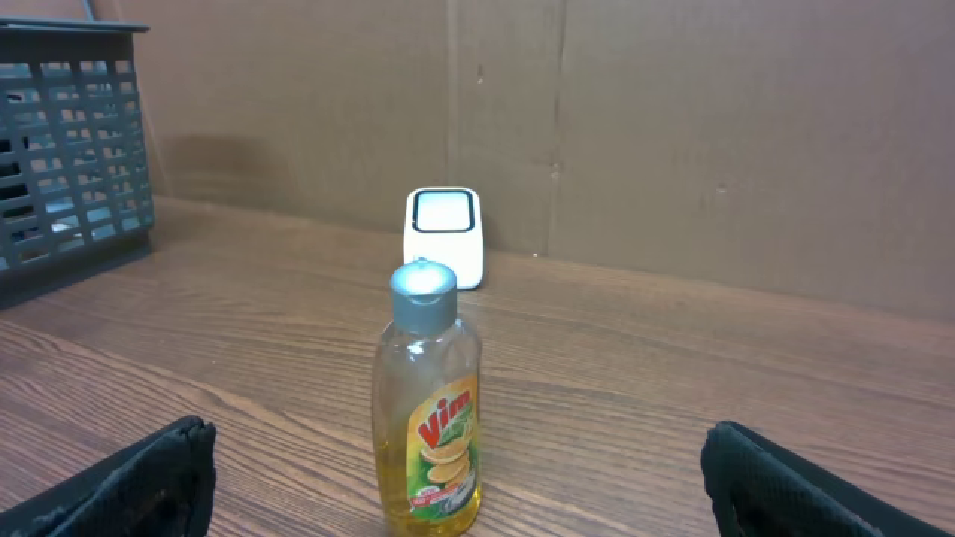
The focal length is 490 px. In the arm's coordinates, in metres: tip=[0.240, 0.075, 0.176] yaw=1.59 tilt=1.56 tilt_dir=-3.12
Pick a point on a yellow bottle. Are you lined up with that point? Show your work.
Yellow bottle: pixel (426, 382)
Where the gripper would land, going straight down: below the picture
Offset right in the picture: about -0.022 m
Offset up in the picture: about 0.112 m
Picture right, in the arm's axes = (cos(yaw), sin(yaw)) = (cos(1.59), sin(1.59)) = (-0.019, 1.000)
Picture up, in the arm's axes = (-sin(yaw), cos(yaw)) = (-1.000, -0.019)
Move = offset right * picture right + offset up * picture up = -0.022 * (-0.019, 1.000) + 0.112 * (-1.000, -0.019) = (-0.112, -0.024) m
Target = tip + move = (0.240, 0.075) + (-0.112, -0.024) = (0.128, 0.051) m
Length of the move = sqrt((-0.112)^2 + (-0.024)^2) = 0.115 m
Lined up (within 0.02 m)? 0.115 >= 0.02, so no
